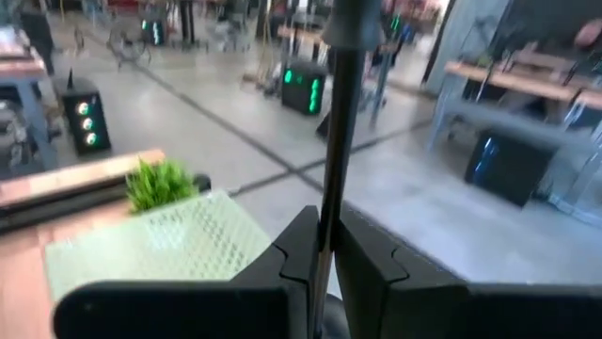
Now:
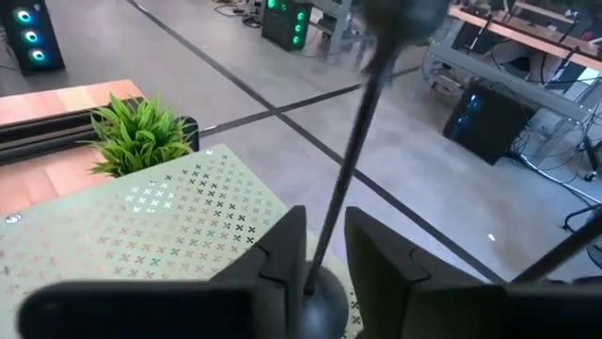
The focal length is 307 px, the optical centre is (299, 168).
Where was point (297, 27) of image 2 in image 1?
[313, 96]
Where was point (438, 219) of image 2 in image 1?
[466, 268]
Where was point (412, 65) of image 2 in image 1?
[424, 119]
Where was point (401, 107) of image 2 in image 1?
[418, 159]
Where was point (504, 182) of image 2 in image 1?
[536, 226]
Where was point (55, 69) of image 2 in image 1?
[103, 148]
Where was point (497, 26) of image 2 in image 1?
[499, 76]
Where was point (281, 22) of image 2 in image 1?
[298, 92]
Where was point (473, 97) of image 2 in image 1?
[487, 143]
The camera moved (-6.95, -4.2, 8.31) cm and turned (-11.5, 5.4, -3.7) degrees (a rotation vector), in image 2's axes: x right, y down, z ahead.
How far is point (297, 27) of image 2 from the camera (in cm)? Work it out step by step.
Same point in image 1: (313, 96)
Lens distortion: small
Without the rotation = (313, 96) rotated by (11.5, -5.4, 3.7) degrees = (291, 27)
Parallax in x = 291 − 297 = -6 px, too small to triangulate
Depth by eye ≈ 314.0 cm
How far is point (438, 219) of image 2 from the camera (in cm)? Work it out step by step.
Same point in image 1: (466, 268)
Lens distortion: small
Without the rotation = (466, 268) rotated by (11.5, -5.4, 3.7) degrees = (420, 209)
Parallax in x = 420 − 438 = -18 px
Pixels from centre = 420 − 299 = 121 px
Depth = (focal length × move right − pixels from centre × move ahead) / parallax = (307 × (-6.95) − 121 × 8.31) / (-18) = (-2133.65 − 1005.51) / (-18) = -3139.16 / (-18) = 174.4 cm
